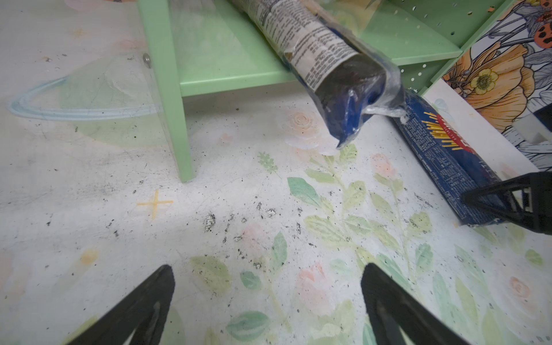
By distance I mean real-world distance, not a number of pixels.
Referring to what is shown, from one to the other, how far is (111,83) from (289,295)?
346 mm

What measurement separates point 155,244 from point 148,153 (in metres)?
0.104

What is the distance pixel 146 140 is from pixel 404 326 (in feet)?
0.909

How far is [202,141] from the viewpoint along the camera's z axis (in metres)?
0.261

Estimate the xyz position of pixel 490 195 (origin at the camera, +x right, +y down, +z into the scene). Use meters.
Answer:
(0.318, 0.040, 0.278)

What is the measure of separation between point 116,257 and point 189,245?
6.1cm

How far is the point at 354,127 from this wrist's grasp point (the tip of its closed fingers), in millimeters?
100

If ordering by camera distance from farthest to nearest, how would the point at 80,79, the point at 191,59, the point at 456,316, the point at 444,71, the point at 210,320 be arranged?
the point at 444,71 > the point at 80,79 > the point at 456,316 > the point at 210,320 > the point at 191,59

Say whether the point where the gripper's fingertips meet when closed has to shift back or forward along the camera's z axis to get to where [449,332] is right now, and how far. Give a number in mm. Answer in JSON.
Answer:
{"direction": "back", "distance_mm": 35}

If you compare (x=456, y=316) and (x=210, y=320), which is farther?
(x=456, y=316)

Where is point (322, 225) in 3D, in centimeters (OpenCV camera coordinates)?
(6.5, 6.8, 23.8)

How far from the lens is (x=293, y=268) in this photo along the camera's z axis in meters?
0.204

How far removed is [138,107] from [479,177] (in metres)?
0.515

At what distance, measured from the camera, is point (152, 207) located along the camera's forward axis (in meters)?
0.202

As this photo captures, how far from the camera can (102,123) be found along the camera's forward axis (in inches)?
9.43

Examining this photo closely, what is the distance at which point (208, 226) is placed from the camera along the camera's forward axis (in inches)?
8.09

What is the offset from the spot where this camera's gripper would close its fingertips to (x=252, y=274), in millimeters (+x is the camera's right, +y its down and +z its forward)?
(-16, 49, 98)

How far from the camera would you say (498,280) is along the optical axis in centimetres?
25.8

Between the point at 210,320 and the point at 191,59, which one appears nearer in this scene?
the point at 191,59

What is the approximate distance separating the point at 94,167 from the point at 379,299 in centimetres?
27.3

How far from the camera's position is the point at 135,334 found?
0.076 meters

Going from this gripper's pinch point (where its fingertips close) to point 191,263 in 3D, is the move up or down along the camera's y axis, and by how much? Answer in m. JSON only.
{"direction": "down", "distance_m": 0.036}

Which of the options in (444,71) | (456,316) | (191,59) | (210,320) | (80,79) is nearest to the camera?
(191,59)

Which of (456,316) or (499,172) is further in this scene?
(499,172)

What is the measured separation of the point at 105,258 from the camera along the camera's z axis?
17.0 centimetres

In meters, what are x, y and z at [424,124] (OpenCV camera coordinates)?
(0.274, -0.068, 0.342)

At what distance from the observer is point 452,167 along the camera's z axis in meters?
0.315
